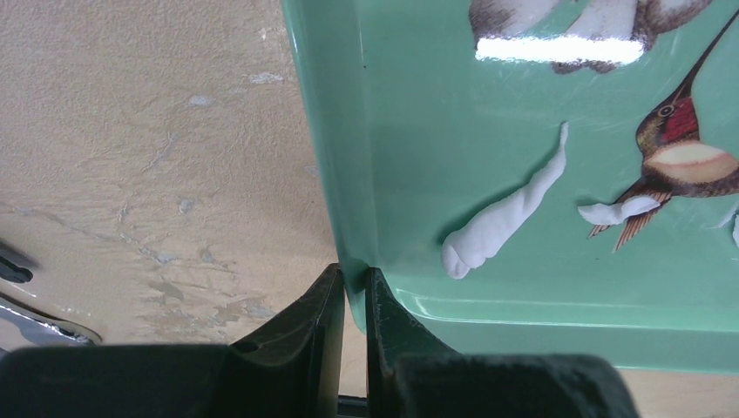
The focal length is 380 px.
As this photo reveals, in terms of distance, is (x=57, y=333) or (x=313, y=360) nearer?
(x=313, y=360)

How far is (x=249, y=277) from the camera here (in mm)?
183

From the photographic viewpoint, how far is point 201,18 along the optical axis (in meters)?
0.090

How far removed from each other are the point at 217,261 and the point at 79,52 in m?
0.100

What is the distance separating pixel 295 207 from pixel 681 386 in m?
0.282

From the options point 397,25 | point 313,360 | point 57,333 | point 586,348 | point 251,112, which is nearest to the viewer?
point 313,360

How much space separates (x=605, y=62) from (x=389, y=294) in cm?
8.1

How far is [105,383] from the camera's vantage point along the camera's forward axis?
0.032m

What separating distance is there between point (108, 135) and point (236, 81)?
53 millimetres

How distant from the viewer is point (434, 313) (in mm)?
177

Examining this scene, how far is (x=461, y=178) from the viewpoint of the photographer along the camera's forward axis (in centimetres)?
12.1

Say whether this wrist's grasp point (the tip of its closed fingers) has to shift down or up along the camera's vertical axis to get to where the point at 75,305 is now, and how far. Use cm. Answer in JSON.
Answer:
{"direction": "down", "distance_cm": 3.2}

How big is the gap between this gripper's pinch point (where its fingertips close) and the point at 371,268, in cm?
1.5

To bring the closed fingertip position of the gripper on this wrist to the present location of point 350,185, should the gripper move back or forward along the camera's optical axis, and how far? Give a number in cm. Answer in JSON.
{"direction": "back", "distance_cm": 2.1}

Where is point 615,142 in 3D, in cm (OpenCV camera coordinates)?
(6.8, -2.0, 10.6)

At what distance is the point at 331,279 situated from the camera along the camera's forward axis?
12.0cm

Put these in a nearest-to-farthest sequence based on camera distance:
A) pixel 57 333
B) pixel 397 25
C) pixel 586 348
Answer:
pixel 397 25 → pixel 586 348 → pixel 57 333

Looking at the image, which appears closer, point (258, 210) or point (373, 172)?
point (373, 172)

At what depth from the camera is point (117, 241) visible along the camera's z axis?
167 mm

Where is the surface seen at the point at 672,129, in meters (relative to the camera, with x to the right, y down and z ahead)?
(0.081, -0.023, 0.100)

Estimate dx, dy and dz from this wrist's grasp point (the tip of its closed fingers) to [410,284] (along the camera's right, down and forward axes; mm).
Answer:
(24, 8, 18)

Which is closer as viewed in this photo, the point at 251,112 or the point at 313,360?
the point at 313,360

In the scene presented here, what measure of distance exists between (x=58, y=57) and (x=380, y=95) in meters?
0.088

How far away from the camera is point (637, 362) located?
17.4cm

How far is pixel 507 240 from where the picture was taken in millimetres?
139

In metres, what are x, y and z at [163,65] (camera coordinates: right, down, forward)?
(-0.057, -0.040, 0.100)

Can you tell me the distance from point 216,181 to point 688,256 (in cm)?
17.4
